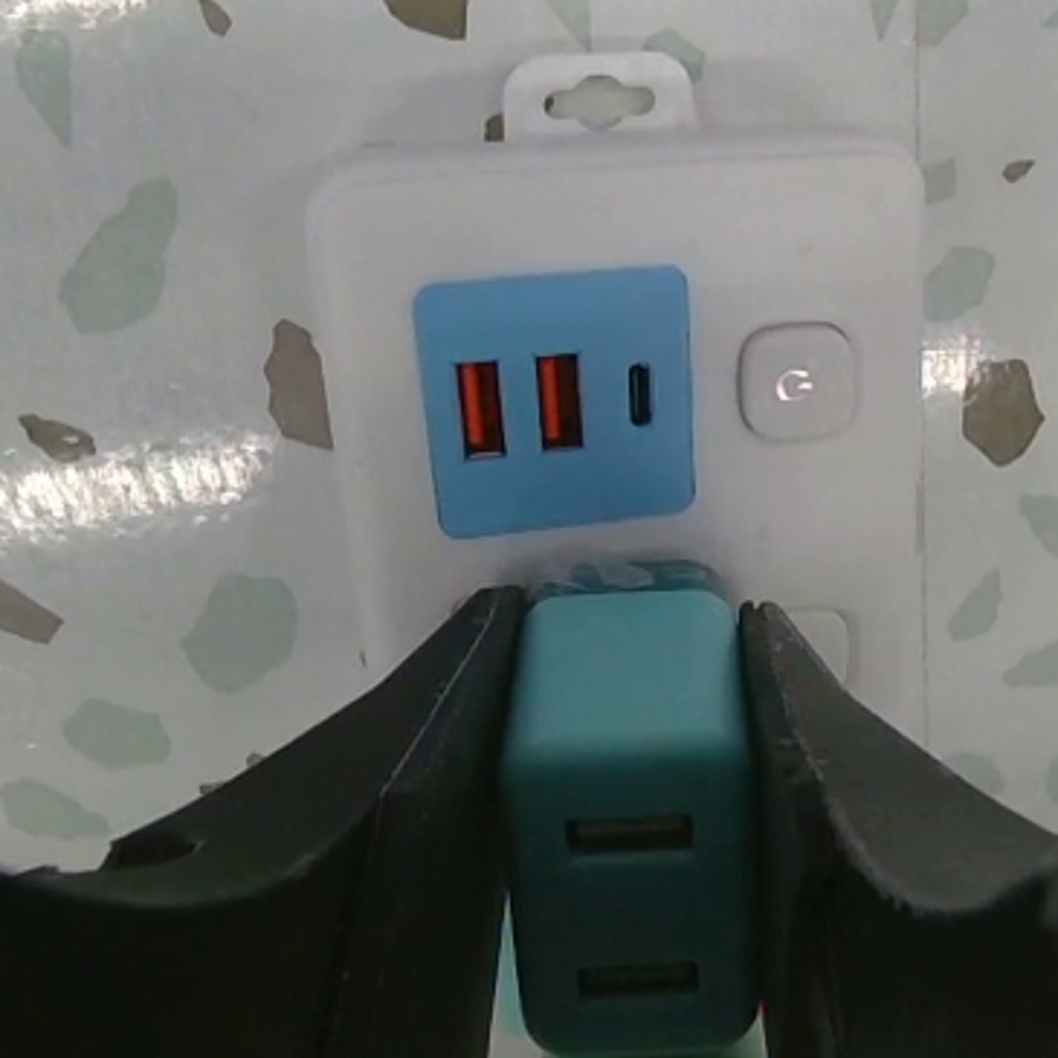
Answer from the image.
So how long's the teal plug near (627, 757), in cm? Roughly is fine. 5
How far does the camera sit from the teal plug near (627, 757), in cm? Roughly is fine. 11
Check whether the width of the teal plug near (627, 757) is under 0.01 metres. no
